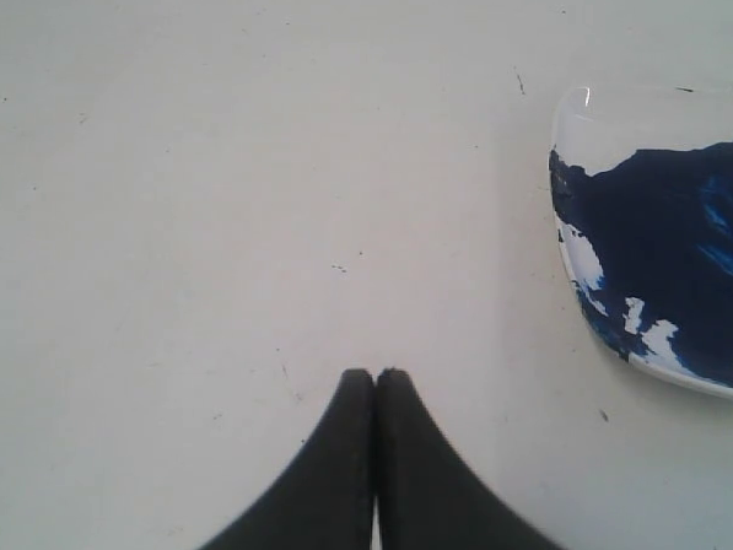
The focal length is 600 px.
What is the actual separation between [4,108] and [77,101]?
0.183ft

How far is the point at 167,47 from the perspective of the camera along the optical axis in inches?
20.10

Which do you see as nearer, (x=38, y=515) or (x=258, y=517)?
(x=258, y=517)

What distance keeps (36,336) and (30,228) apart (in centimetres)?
8.8

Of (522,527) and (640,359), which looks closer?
(522,527)

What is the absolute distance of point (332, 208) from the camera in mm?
357

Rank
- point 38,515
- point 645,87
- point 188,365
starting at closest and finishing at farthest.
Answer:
point 38,515
point 188,365
point 645,87

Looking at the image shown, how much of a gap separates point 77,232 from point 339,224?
15.2 cm

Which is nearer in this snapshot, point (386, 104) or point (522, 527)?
point (522, 527)

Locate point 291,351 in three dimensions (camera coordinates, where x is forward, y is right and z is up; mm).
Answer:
(287, -35, -36)

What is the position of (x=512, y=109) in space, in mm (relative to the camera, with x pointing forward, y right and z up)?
(423, 103, 117)

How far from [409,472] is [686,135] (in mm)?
374

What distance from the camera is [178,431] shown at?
26.3 centimetres

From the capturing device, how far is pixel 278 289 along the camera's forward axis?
12.38 inches

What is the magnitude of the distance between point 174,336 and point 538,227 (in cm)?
20.2

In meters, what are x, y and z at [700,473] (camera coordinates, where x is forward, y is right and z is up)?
(0.241, 0.130, -0.077)

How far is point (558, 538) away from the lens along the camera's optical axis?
0.744 ft

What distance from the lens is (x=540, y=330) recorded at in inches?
11.39

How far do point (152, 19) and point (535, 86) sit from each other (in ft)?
1.148

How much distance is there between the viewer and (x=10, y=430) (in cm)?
26.8

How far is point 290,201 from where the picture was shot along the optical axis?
1.192ft

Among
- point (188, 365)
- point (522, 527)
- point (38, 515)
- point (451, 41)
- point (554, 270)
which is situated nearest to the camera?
point (522, 527)

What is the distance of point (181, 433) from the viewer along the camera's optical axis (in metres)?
0.262
